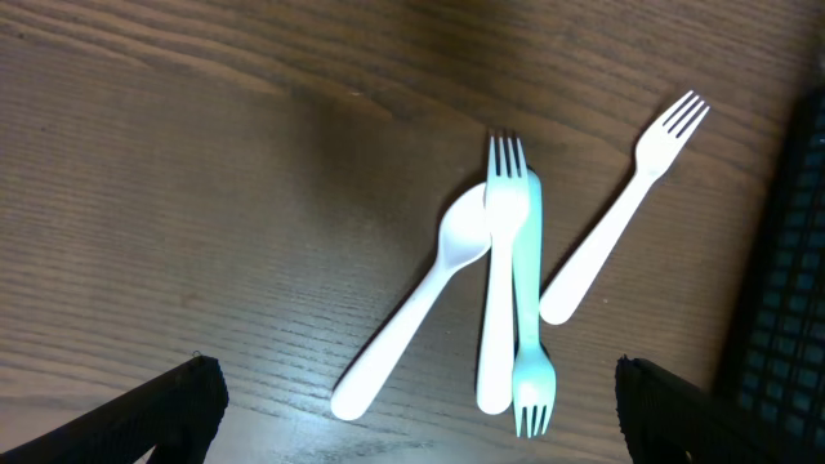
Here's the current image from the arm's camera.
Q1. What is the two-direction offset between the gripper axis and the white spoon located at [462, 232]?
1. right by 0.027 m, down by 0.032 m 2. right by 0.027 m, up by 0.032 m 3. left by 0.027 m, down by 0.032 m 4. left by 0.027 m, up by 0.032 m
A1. 1. right by 0.027 m, down by 0.032 m

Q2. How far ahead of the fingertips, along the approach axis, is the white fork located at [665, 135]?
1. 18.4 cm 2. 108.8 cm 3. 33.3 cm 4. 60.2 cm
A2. 1. 18.4 cm

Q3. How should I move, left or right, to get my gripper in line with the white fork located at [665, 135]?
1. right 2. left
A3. 1. right

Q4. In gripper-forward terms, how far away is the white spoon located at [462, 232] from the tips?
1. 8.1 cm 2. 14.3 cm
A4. 2. 14.3 cm

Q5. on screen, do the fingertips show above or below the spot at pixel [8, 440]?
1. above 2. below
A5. 1. above

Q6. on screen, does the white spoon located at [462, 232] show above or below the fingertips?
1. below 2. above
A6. 2. above

